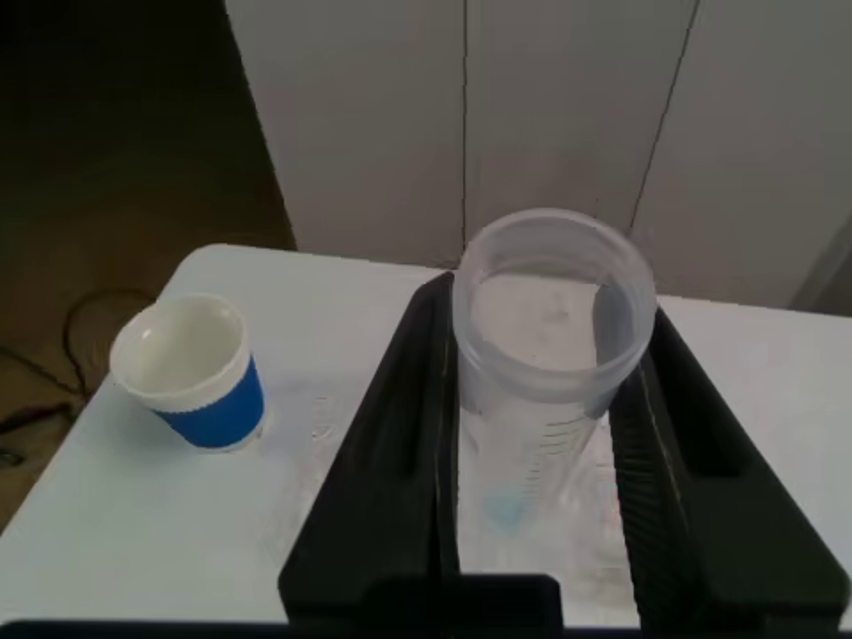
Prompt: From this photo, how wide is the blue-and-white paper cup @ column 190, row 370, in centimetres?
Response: 7.3 centimetres

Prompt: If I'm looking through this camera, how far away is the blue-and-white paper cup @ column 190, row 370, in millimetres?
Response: 340 millimetres

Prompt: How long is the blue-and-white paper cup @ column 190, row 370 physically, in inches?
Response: 4.1 inches

